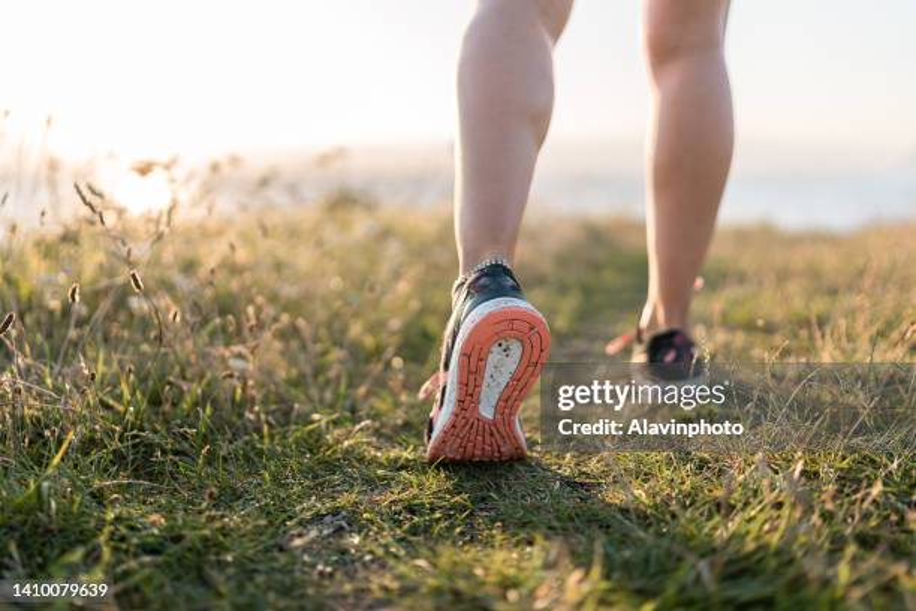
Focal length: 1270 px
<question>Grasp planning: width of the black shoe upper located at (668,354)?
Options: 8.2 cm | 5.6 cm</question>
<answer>8.2 cm</answer>
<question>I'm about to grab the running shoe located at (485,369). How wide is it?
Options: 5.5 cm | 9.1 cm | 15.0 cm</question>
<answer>9.1 cm</answer>
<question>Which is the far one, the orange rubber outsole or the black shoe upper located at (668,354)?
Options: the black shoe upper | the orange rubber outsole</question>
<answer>the black shoe upper</answer>
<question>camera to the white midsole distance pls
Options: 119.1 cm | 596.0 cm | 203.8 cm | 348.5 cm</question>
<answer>119.1 cm</answer>
